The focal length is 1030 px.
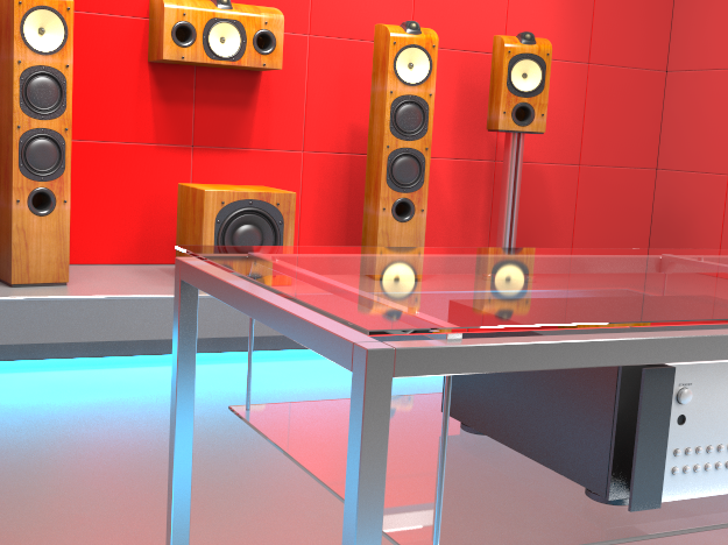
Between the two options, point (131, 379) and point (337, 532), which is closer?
point (337, 532)

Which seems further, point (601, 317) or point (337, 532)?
point (337, 532)

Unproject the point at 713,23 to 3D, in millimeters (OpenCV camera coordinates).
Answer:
(1697, -1208, 5065)

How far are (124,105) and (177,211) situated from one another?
51cm

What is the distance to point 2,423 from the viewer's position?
282 centimetres

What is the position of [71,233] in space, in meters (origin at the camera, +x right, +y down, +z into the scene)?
(-1.18, -0.16, 4.15)

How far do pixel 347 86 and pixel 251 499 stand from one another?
8.55 ft

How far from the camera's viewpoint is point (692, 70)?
5195 millimetres

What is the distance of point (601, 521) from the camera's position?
3.32 feet

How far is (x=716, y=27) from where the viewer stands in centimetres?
505

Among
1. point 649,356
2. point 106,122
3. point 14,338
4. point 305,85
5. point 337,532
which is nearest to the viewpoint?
point 649,356

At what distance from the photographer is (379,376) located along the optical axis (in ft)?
2.68

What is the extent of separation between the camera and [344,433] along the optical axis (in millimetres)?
1254

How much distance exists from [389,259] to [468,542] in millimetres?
439

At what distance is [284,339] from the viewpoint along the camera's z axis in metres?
3.98

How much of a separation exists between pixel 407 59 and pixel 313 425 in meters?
3.05

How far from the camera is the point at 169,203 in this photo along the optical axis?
170 inches

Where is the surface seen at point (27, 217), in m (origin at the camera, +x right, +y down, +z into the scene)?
(-1.15, -0.19, 3.53)

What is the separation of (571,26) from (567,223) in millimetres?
963

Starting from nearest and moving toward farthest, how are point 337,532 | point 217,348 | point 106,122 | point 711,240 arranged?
1. point 337,532
2. point 217,348
3. point 106,122
4. point 711,240

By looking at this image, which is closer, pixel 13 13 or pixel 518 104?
pixel 13 13

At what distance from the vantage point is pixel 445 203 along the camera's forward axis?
489cm

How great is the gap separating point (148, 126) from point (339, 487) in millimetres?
3379
